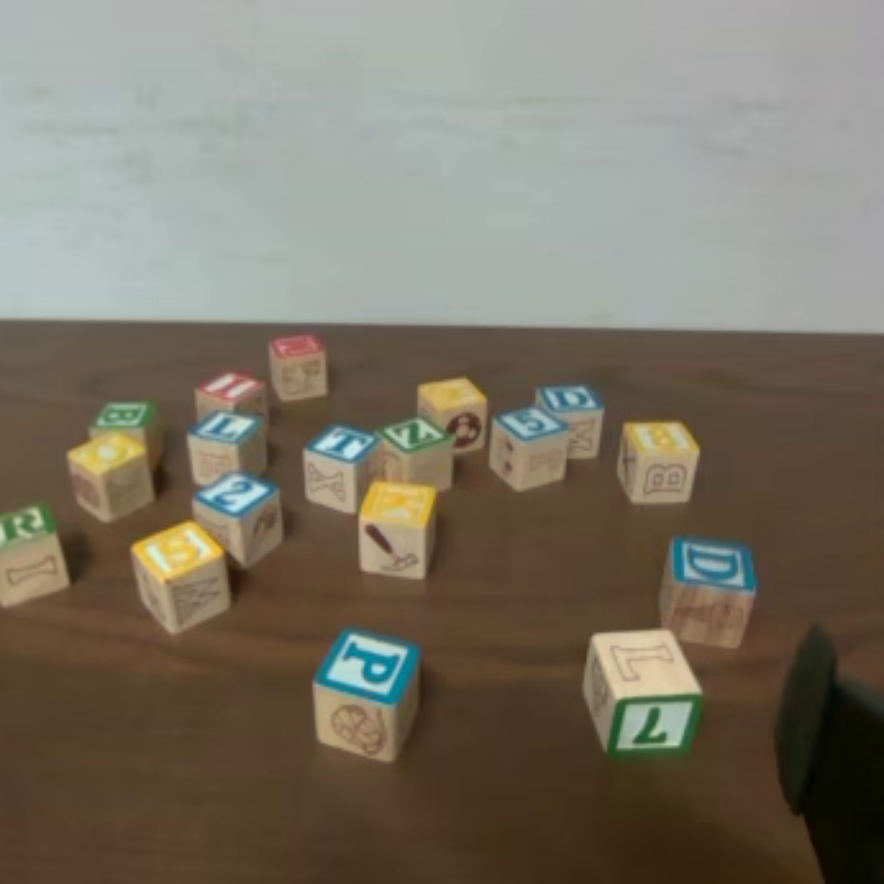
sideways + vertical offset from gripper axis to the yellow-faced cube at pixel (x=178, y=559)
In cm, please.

left 7.4, down 11.0

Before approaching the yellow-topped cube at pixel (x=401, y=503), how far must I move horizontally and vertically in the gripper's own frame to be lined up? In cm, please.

right 1.8, down 10.1

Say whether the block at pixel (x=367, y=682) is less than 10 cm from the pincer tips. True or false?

False.

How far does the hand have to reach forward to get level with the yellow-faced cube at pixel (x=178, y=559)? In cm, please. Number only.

22.2

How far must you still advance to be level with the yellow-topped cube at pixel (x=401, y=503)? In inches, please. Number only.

10.1

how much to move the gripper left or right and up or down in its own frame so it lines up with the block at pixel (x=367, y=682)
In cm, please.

right 0.3, down 11.7

